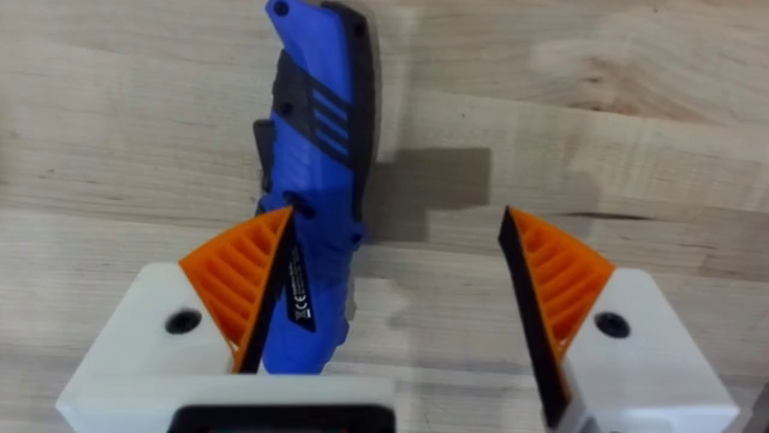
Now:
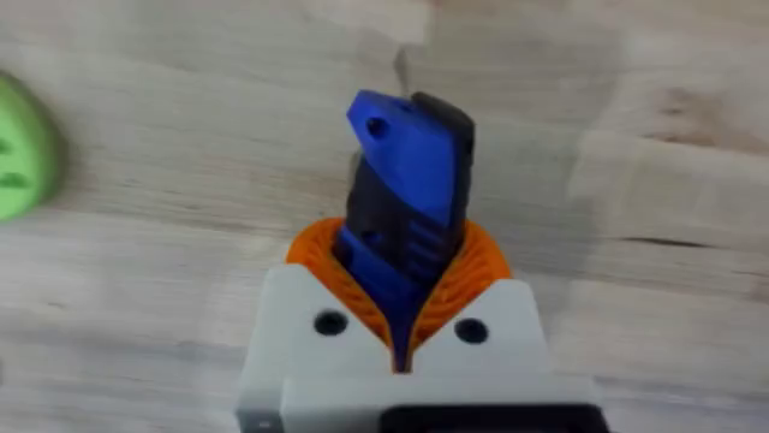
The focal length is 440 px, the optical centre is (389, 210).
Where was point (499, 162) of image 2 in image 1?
[429, 138]
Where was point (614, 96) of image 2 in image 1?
[535, 65]
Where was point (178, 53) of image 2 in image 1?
[92, 31]
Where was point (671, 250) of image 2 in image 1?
[612, 225]
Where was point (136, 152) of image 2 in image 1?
[52, 139]
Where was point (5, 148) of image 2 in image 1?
out of view
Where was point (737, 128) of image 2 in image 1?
[658, 94]
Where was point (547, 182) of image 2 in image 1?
[480, 156]
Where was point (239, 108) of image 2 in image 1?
[159, 89]
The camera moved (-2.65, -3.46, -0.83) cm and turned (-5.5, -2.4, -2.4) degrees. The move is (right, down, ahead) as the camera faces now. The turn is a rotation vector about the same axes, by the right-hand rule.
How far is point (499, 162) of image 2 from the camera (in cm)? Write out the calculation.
Same point in image 1: (429, 138)
Lens distortion: small
Without the rotation = (429, 138) rotated by (5.5, 2.4, 2.4) degrees = (453, 96)
Shift in y = 96 - 162 = -66 px
Pixels from centre = 96 - 210 = -114 px
Depth = (focal length * move down - pixels from centre * move ahead) / shift = (440 * (-3.46) - (-114) * (-0.83)) / (-66) = (-1522.4 - 94.62) / (-66) = -1617.02 / (-66) = 24.5 cm
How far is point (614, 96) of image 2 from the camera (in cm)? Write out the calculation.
Same point in image 1: (535, 65)
Lens distortion: small
Without the rotation = (535, 65) rotated by (5.5, 2.4, 2.4) degrees = (569, 21)
Shift in y = 21 - 96 = -75 px
Pixels from centre = 21 - 210 = -189 px
Depth = (focal length * move down - pixels from centre * move ahead) / shift = (440 * (-3.46) - (-189) * (-0.83)) / (-75) = (-1522.4 - 156.87) / (-75) = -1679.27 / (-75) = 22.4 cm
